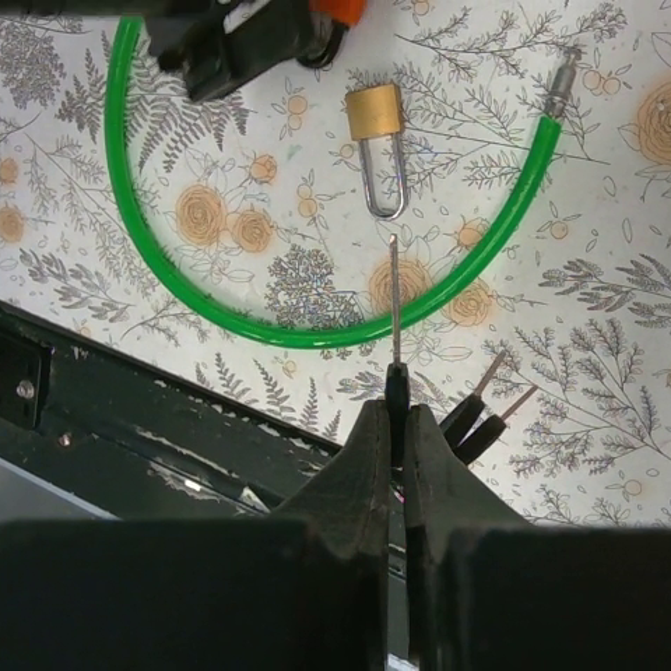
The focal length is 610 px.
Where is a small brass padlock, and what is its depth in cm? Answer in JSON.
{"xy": [371, 104], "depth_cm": 33.5}
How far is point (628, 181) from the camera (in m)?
0.311
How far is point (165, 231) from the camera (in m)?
0.410
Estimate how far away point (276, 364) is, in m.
0.399
